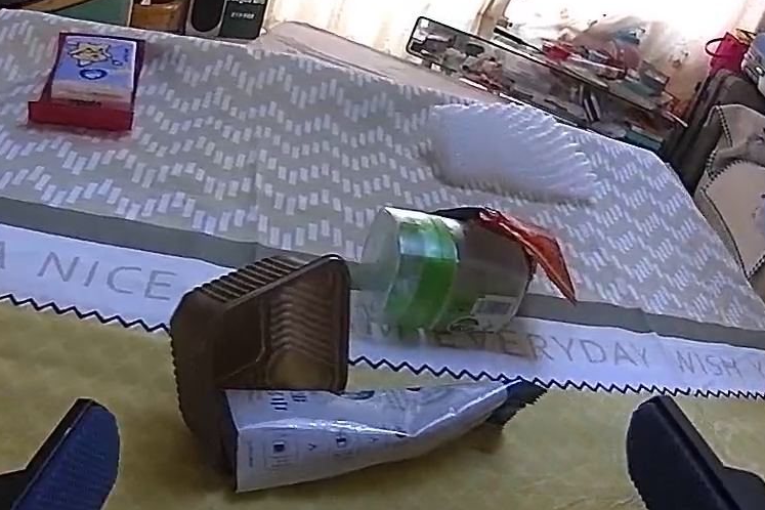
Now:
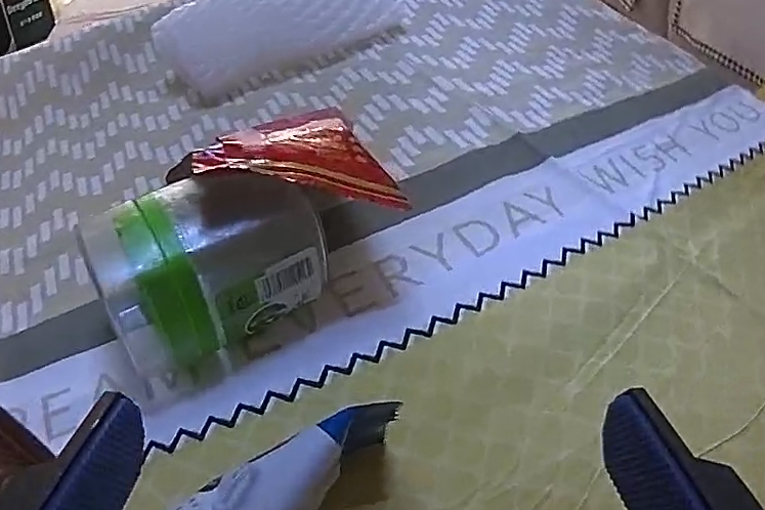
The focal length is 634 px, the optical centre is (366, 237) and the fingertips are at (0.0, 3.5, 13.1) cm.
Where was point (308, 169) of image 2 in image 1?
[541, 256]
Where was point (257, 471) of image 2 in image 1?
[452, 389]
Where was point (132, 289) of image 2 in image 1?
[419, 262]
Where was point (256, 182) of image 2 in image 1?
[501, 246]
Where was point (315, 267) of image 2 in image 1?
[509, 312]
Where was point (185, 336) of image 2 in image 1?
[420, 308]
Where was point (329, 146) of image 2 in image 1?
[551, 250]
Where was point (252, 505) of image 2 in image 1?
[443, 404]
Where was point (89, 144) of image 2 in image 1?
[355, 160]
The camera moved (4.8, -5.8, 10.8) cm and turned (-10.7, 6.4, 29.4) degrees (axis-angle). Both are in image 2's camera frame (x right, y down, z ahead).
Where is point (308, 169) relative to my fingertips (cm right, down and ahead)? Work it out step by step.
In image 1: (541, 256)
Lens distortion: small
Without the rotation = (541, 256) rotated by (10.7, -6.4, -29.4) degrees = (430, 71)
Shift in x = 430 − 308 = 122 px
Pixels from centre = 430 − 366 = 64 px
Depth = (focal length × move right − pixels from centre × move ahead) / shift = (634 × 4.8 − 64 × 10.8) / 122 = (3043.2 − 691.2) / 122 = 2352 / 122 = 19.3 cm
Right of the camera = (x − centre x) × depth / focal length = (308 − 366) × 19.3 / 634 = -1.8 cm
Down from the camera = (y − centre y) × depth / focal length = (169 − 237) × 19.3 / 634 = -2.1 cm
Offset = (right, down, depth) − fingertips = (-1.8, -2.1, 19.3) − (0.0, 3.5, 13.1) = (-1.8, -5.6, 6.2) cm
If I closed now, would that point be between the fingertips? no
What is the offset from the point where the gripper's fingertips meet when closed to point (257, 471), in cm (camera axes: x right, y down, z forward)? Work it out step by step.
In image 1: (452, 389)
Lens distortion: small
Without the rotation = (452, 389) rotated by (10.7, -6.4, -29.4) degrees = (414, 230)
Shift in y = 230 − 471 = -241 px
Pixels from centre = 230 − 237 = -7 px
Depth = (focal length × move down − pixels from centre × move ahead) / shift = (634 × (-5.8) − (-7) × 10.8) / (-241) = (-3677.2 − (-75.6)) / (-241) = -3601.6 / (-241) = 14.9 cm
Right of the camera ≈ -2.7 cm
Down from the camera ≈ 5.9 cm
Offset = (right, down, depth) − fingertips = (-2.7, 5.9, 14.9) − (0.0, 3.5, 13.1) = (-2.7, 2.4, 1.8) cm
If I closed now, would that point be between the fingertips? no
